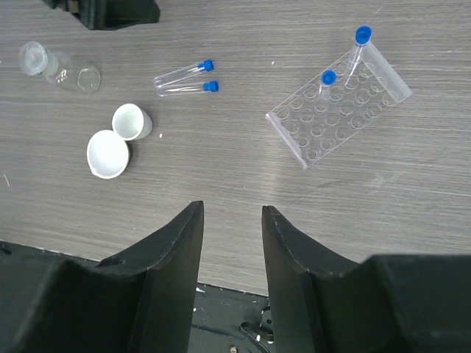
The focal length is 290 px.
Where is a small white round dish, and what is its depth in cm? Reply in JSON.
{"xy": [107, 150], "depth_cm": 39.3}
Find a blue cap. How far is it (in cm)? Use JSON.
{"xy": [363, 32], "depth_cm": 24.5}
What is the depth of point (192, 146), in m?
0.379
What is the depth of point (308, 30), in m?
0.340
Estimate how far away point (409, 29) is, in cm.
31.5
